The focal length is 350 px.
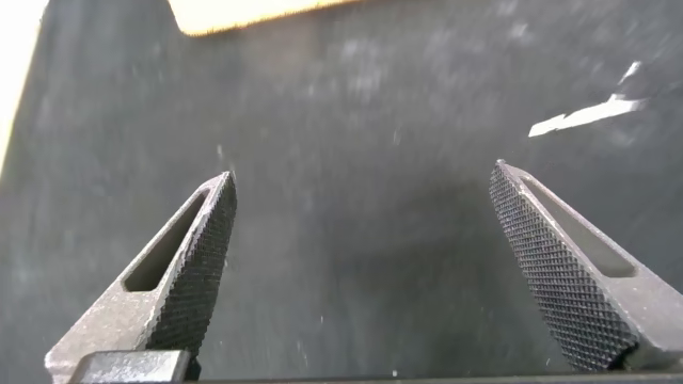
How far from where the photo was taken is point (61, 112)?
1.165 ft

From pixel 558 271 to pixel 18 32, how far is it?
0.603 m

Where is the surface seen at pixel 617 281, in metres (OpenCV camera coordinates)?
(0.060, 0.019, 0.072)

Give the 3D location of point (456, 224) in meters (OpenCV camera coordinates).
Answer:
(0.092, 0.026, 0.260)

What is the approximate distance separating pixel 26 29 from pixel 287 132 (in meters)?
0.390

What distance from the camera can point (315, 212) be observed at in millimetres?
275

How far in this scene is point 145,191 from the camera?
0.300 m

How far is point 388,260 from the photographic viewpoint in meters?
0.252

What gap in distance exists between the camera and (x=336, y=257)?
0.257 m

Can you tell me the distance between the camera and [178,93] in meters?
0.351

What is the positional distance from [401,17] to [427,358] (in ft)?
1.099

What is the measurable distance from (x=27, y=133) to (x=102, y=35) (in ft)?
0.480

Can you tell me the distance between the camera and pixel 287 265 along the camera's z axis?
0.258 meters

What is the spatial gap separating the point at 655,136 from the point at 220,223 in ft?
1.149

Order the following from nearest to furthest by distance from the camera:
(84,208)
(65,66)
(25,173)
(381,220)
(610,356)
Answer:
(610,356) → (381,220) → (84,208) → (25,173) → (65,66)

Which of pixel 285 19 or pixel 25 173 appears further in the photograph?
pixel 285 19

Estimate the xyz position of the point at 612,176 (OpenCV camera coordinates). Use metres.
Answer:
(0.217, -0.011, 0.267)

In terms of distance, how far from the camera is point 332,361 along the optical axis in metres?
0.225

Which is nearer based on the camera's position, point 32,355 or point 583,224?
point 583,224

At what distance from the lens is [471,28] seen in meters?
0.357

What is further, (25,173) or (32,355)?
(25,173)

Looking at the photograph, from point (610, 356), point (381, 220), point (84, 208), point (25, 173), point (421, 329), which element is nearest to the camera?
point (610, 356)

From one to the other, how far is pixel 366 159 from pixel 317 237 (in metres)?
0.079
